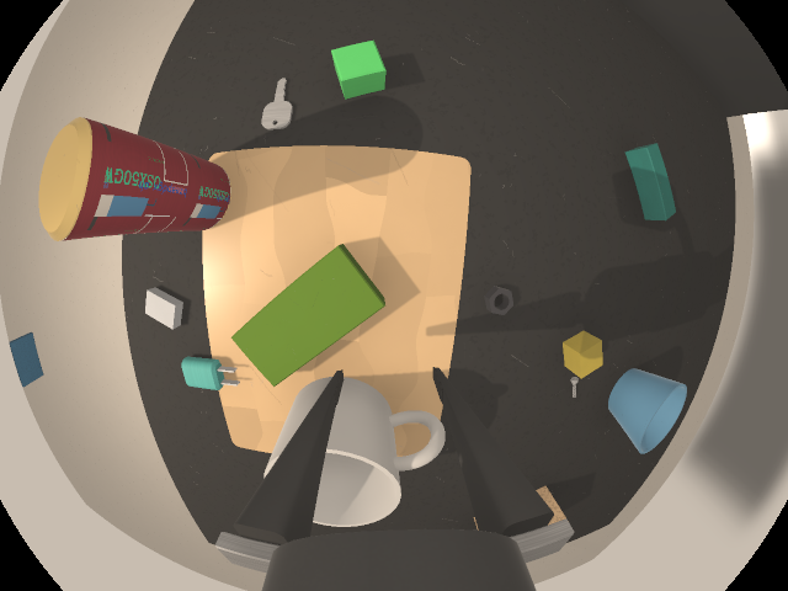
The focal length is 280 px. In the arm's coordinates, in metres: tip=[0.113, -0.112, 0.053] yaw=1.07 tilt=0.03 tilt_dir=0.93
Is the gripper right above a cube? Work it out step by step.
Cube: at (582, 353)
Where the gripper would land: (384, 338)
Error right in the image: about 0.167 m
Error up in the image: about -0.019 m
Image right, in the arm's axes = (cos(yaw), sin(yaw)) = (cos(1.07), sin(1.07)) = (0.480, 0.877)
Image up, in the arm's axes = (-sin(yaw), cos(yaw)) = (-0.877, 0.480)
Move = error right * image right + error up * image up = 0.167 * (0.480, 0.877) + (-0.019) * (-0.877, 0.480) = (0.097, 0.137) m
New position = tip + move = (0.113, -0.112) + (0.097, 0.137) = (0.210, 0.025) m
Distance to move = sqrt(0.097^2 + 0.137^2) = 0.168 m
Lined up (within 0.02 m)? 0.168 >= 0.02, so no
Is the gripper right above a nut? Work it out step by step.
Nut: at (505, 302)
Where the gripper would land: (384, 338)
Error right in the image: about 0.094 m
Error up in the image: about 0.024 m
Image right, in the arm's axes = (cos(yaw), sin(yaw)) = (cos(1.07), sin(1.07)) = (0.480, 0.877)
Image up, in the arm's axes = (-sin(yaw), cos(yaw)) = (-0.877, 0.480)
Move = error right * image right + error up * image up = 0.094 * (0.480, 0.877) + 0.024 * (-0.877, 0.480) = (0.024, 0.094) m
New position = tip + move = (0.113, -0.112) + (0.024, 0.094) = (0.137, -0.018) m
Distance to move = sqrt(0.024^2 + 0.094^2) = 0.097 m
Lined up (within 0.02 m)? 0.097 >= 0.02, so no
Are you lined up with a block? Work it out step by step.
Block: at (309, 315)
Where the gripper would land: (384, 338)
Error right in the image: about -0.048 m
Error up in the image: about 0.027 m
Image right, in the arm's axes = (cos(yaw), sin(yaw)) = (cos(1.07), sin(1.07)) = (0.480, 0.877)
Image up, in the arm's axes = (-sin(yaw), cos(yaw)) = (-0.877, 0.480)
Move = error right * image right + error up * image up = -0.048 * (0.480, 0.877) + 0.027 * (-0.877, 0.480) = (-0.047, -0.029) m
New position = tip + move = (0.113, -0.112) + (-0.047, -0.029) = (0.066, -0.141) m
Distance to move = sqrt((-0.047)^2 + (-0.029)^2) = 0.055 m
Lined up (within 0.02 m)? 0.055 >= 0.02, so no
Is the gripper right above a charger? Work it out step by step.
Charger: at (206, 373)
Where the gripper would land: (384, 338)
Error right in the image: about -0.150 m
Error up in the image: about -0.024 m
Image right, in the arm's axes = (cos(yaw), sin(yaw)) = (cos(1.07), sin(1.07)) = (0.480, 0.877)
Image up, in the arm's axes = (-sin(yaw), cos(yaw)) = (-0.877, 0.480)
Move = error right * image right + error up * image up = -0.150 * (0.480, 0.877) + (-0.024) * (-0.877, 0.480) = (-0.051, -0.143) m
New position = tip + move = (0.113, -0.112) + (-0.051, -0.143) = (0.062, -0.255) m
Distance to move = sqrt((-0.051)^2 + (-0.143)^2) = 0.152 m
Lined up (within 0.02 m)? 0.152 >= 0.02, so no
